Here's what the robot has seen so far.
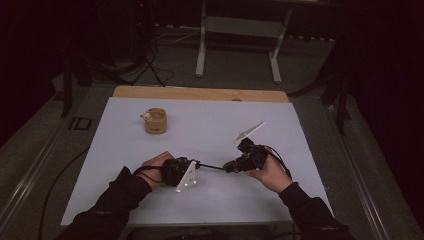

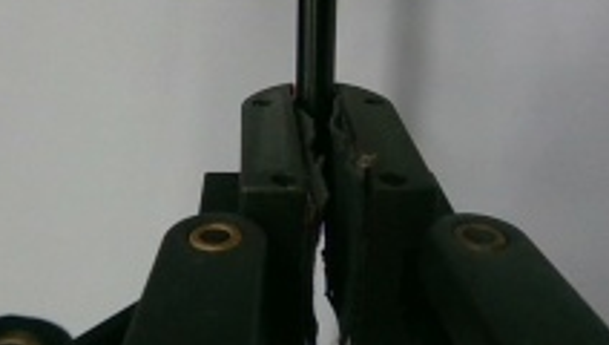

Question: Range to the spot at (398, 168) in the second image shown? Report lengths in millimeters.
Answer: 83 mm.

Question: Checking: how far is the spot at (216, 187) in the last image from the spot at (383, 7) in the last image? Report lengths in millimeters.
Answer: 95 mm.

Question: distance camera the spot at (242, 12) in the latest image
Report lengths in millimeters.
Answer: 201 mm.

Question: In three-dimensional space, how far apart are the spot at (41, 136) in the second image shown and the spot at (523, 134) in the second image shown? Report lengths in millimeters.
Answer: 214 mm.

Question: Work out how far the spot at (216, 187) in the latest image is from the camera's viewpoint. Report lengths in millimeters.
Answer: 90 mm.

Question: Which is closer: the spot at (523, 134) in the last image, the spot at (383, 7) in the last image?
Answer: The spot at (523, 134) in the last image.

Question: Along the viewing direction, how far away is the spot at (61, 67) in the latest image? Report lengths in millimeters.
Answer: 273 mm.

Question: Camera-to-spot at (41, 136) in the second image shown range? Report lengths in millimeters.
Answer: 273 mm.

